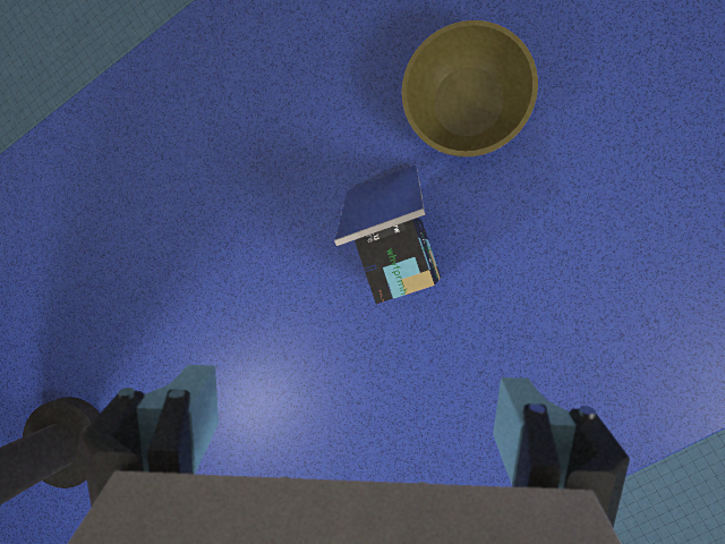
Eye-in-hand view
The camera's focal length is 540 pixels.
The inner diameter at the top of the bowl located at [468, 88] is 99 mm.
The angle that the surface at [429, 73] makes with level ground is 53 degrees.
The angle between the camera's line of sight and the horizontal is 79 degrees.
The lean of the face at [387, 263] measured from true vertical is 90 degrees.
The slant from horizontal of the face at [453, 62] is 45 degrees.
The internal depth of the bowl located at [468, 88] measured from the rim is 39 mm.
